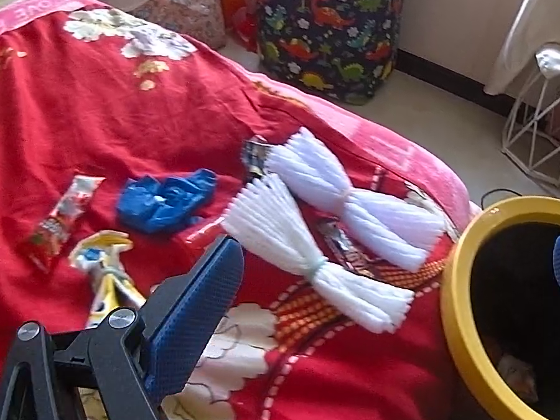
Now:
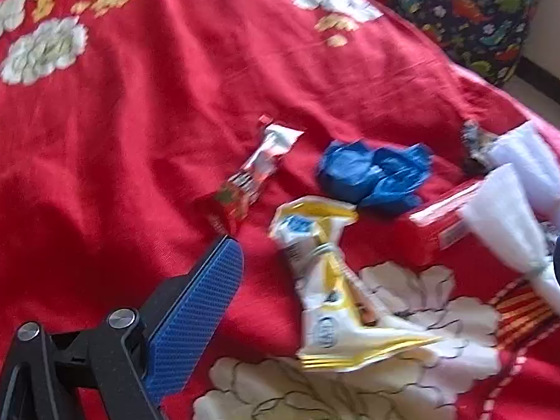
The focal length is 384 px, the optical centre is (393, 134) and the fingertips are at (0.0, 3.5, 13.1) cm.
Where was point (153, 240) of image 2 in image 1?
out of view
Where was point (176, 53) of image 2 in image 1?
[18, 125]
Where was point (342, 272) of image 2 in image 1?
[123, 290]
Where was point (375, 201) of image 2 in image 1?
[155, 227]
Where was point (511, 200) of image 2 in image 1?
[272, 207]
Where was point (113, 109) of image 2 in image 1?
out of view
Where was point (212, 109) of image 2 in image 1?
[42, 169]
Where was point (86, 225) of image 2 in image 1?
out of view
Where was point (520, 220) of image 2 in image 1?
[283, 225]
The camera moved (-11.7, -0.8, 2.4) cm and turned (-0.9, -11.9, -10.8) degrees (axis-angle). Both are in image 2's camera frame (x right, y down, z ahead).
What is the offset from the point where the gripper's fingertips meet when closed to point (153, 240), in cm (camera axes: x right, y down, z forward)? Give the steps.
Match in image 1: out of view, so can't triangulate
Estimated depth ≈ 16.0 cm
Right of the camera ≈ -12.1 cm
Down from the camera ≈ 5.3 cm
Offset = (right, down, depth) - fingertips = (-12.1, 5.3, 16.0) - (0.0, 3.5, 13.1) = (-12.1, 1.8, 2.9) cm
Between the fingers? no
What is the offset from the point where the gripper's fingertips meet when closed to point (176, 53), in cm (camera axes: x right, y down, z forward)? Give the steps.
Match in image 1: (18, 125)
Lens distortion: too large to triangulate
Estimated depth ≈ 27.5 cm
Right of the camera ≈ -17.9 cm
Down from the camera ≈ -6.6 cm
Offset = (right, down, depth) - fingertips = (-17.9, -6.6, 27.5) - (0.0, 3.5, 13.1) = (-17.9, -10.1, 14.4) cm
Between the fingers? no
